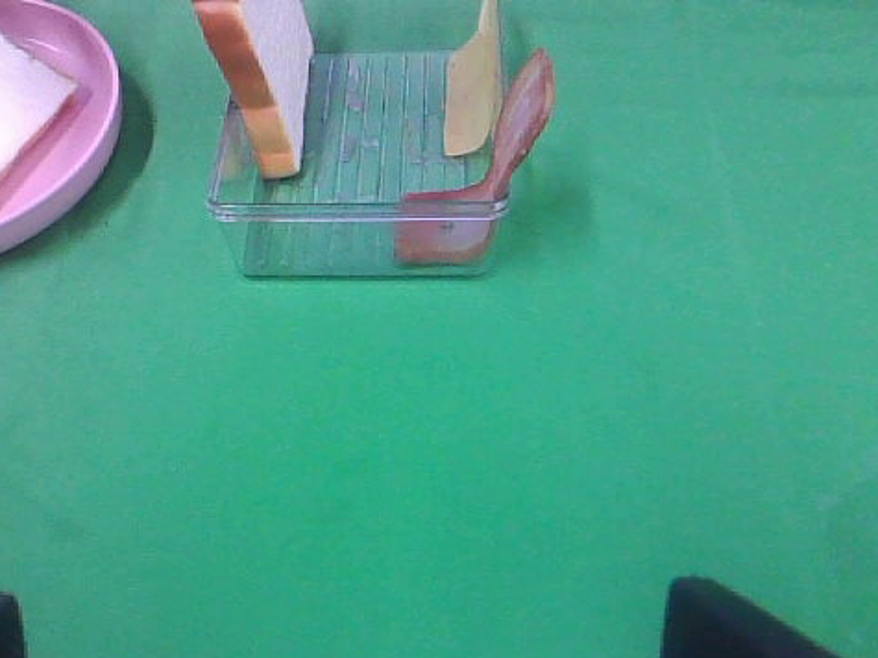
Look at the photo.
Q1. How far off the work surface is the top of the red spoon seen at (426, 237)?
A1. 8.7 centimetres

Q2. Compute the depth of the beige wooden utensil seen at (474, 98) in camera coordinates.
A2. 47.8 centimetres

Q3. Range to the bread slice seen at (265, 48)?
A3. 42.6 centimetres

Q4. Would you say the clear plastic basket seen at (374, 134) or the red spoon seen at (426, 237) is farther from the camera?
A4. The clear plastic basket

